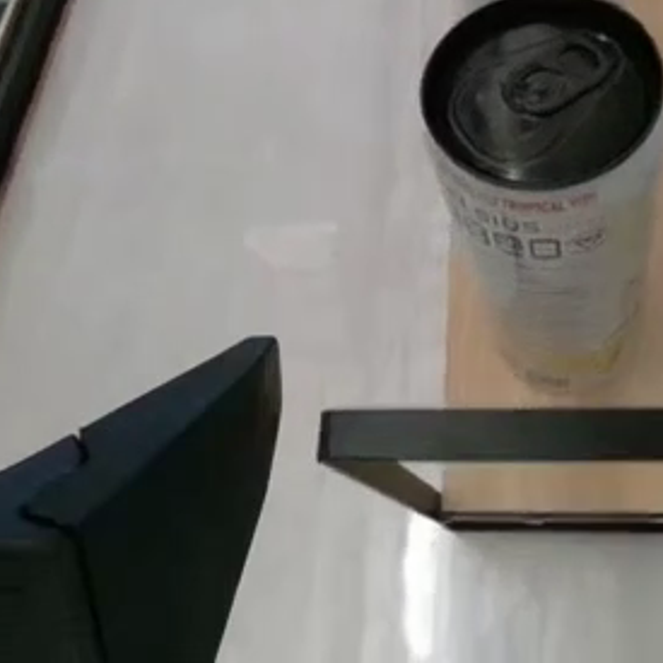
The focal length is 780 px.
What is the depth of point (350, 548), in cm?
31.6
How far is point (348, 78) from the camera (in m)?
0.431
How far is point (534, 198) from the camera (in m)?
0.166
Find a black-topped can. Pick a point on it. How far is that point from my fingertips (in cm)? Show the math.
Where the fingertips would meet: at (517, 374), depth ≈ 11.0 cm
Black-topped can: at (546, 83), depth ≈ 17.7 cm
Forward = object depth − fingertip depth = 17.7 − 11.0 = 6.7 cm
Right of the fingertips ≈ 1.3 cm
Down from the fingertips ≈ -5.4 cm
Straight-line distance = √(forward² + right² + down²) = √(6.7² + 1.3² + (-5.4)²) = 8.7 cm
